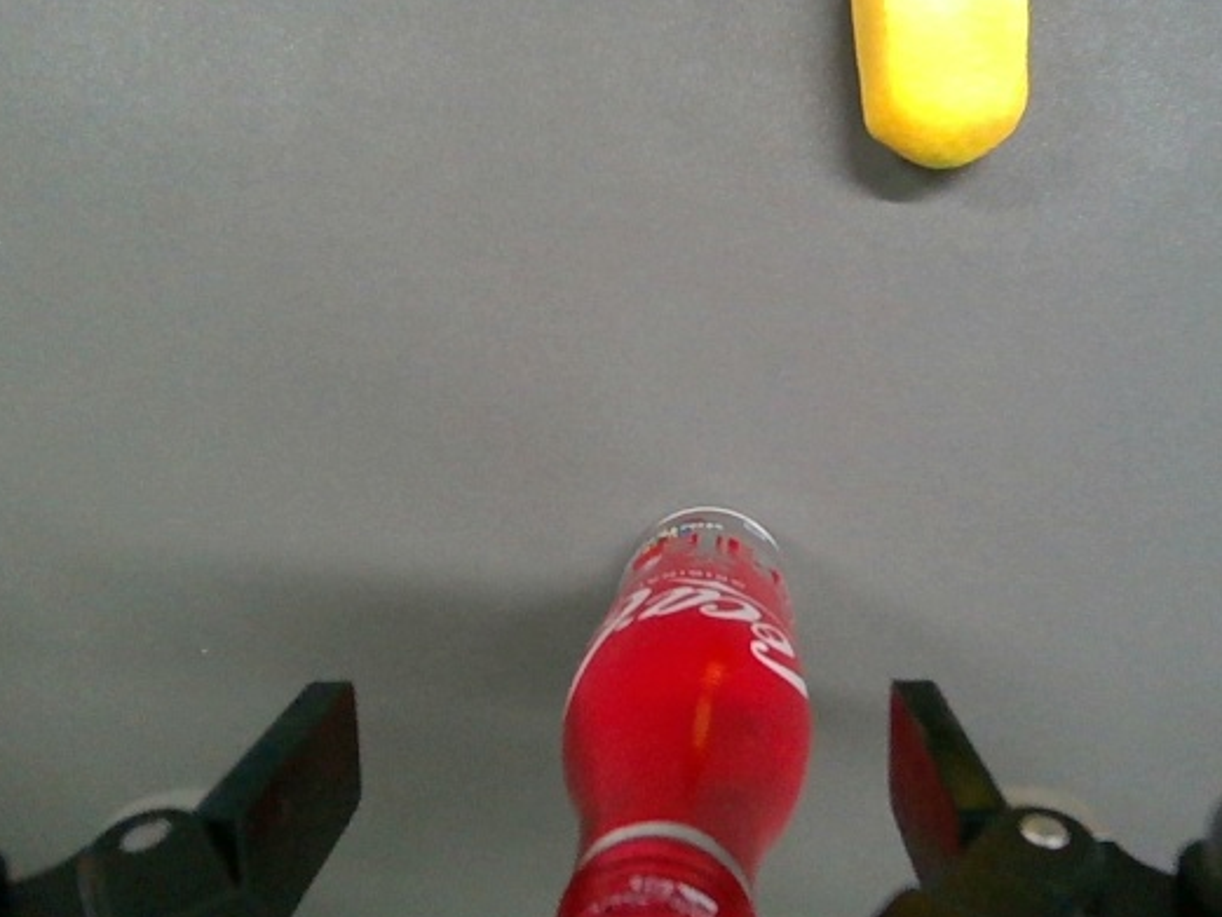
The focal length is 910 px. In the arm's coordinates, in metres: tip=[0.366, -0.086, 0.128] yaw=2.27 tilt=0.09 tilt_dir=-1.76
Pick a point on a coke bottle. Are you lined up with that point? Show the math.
Coke bottle: at (693, 739)
Spot straight below the gripper: (625, 661)
Gap right in the image ≈ 0.013 m
Gap up in the image ≈ -0.006 m
Image right, in the arm's axes = (cos(yaw), sin(yaw)) = (cos(2.27), sin(2.27)) = (-0.644, 0.765)
Image up, in the arm's axes = (-sin(yaw), cos(yaw)) = (-0.765, -0.644)
Move = gap right × image right + gap up × image up = 0.013 × (-0.644, 0.765) + (-0.006) × (-0.765, -0.644) = (-0.004, 0.014) m
New position = tip + move = (0.366, -0.086) + (-0.004, 0.014) = (0.362, -0.072) m
Length of the move = √((-0.004)² + 0.014²) = 0.015 m
Lined up (within 0.02 m)? 0.015 < 0.02, so yes
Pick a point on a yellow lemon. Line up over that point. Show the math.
Yellow lemon: at (941, 10)
Spot straight below the gripper: (625, 661)
Gap right in the image ≈ 0.079 m
Gap up in the image ≈ 0.145 m
Image right, in the arm's axes = (cos(yaw), sin(yaw)) = (cos(2.27), sin(2.27)) = (-0.644, 0.765)
Image up, in the arm's axes = (-sin(yaw), cos(yaw)) = (-0.765, -0.644)
Move = gap right × image right + gap up × image up = 0.079 × (-0.644, 0.765) + 0.145 × (-0.765, -0.644) = (-0.162, -0.033) m
New position = tip + move = (0.366, -0.086) + (-0.162, -0.033) = (0.204, -0.119) m
Length of the move = √((-0.162)² + (-0.033)²) = 0.165 m
Lined up before moving (within 0.02 m)? 0.165 ≥ 0.02, so no
